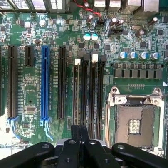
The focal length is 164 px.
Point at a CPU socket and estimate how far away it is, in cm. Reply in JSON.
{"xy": [137, 124], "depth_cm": 21.0}
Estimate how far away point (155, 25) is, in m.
0.206
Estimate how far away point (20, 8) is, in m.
0.196
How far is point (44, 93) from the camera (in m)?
0.203
